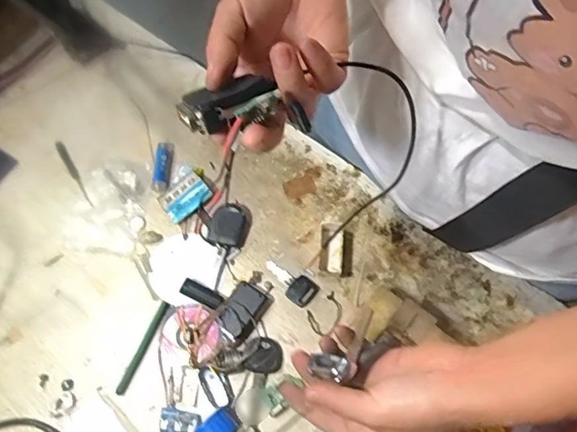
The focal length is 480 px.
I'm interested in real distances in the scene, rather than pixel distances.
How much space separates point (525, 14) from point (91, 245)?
400mm

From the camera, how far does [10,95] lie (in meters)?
0.50

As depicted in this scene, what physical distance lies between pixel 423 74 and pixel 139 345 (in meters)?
0.31

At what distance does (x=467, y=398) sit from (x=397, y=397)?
0.04 metres

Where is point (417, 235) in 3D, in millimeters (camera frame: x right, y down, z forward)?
(119, 18, 443)

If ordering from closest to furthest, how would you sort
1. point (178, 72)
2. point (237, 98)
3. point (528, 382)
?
point (237, 98) → point (528, 382) → point (178, 72)

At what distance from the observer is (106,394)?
39.9 cm

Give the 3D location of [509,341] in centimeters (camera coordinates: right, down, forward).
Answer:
(12.8, 7.3, 27.9)

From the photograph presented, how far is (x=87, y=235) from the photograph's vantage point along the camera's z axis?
1.487 ft

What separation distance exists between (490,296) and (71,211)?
1.289ft

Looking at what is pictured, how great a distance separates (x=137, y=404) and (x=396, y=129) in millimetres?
303

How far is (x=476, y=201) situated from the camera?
328 millimetres

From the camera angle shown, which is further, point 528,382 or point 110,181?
point 110,181

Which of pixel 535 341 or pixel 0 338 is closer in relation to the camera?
pixel 535 341

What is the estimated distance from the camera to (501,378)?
264 mm

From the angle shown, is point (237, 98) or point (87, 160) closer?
point (237, 98)

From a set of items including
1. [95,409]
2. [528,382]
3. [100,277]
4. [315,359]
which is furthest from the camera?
[100,277]

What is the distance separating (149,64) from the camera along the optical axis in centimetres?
51.2

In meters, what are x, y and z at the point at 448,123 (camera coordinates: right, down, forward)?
(0.102, -0.059, 0.306)

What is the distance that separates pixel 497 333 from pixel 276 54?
31.0cm

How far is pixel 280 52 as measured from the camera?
23.1cm

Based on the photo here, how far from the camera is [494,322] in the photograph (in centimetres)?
41.2

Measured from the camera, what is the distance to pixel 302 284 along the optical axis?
0.43m
